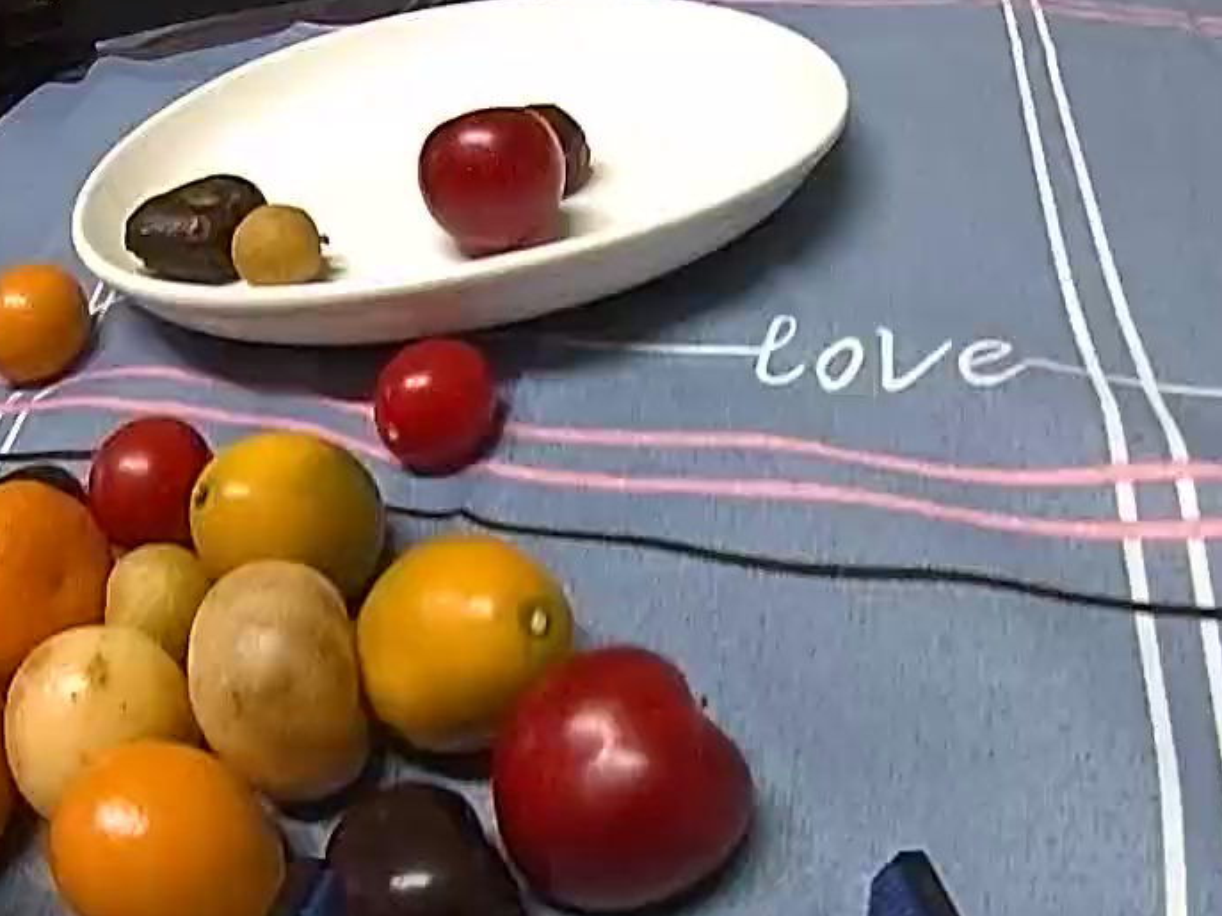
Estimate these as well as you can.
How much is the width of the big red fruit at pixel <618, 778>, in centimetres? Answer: Approximately 3.6 centimetres
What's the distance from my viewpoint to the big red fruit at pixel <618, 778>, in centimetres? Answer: Approximately 15.2 centimetres
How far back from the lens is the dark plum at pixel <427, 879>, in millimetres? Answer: Approximately 154 millimetres
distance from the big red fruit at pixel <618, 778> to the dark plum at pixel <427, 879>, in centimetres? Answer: Approximately 3.2 centimetres
